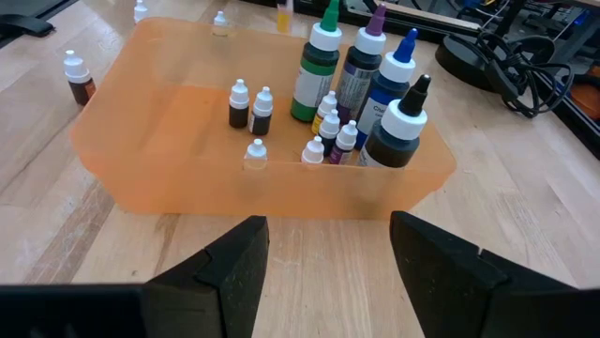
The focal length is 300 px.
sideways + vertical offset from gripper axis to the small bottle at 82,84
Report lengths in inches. Shift 8.1 in to the left and 1.3 in up.
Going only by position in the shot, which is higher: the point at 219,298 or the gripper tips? In the shot, the gripper tips appear higher than the point at 219,298.
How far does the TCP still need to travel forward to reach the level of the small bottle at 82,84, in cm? 17.9 cm.
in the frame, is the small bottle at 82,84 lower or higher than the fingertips In the frame, the small bottle at 82,84 appears higher than the fingertips.
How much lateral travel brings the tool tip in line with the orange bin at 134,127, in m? 0.150 m to the left, more or less.
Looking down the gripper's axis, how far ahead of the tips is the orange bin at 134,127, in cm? Approx. 15.2 cm.
